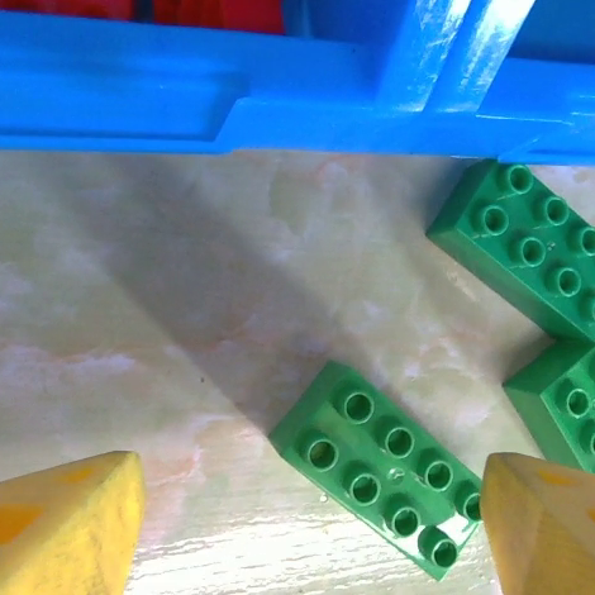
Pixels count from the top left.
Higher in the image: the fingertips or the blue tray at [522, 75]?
The blue tray at [522, 75]

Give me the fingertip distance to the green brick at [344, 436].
Roughly 0.049 m

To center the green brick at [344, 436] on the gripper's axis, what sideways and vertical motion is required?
0.009 m to the right; 0.033 m down

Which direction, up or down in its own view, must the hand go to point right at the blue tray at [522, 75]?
Up

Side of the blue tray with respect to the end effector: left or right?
Right

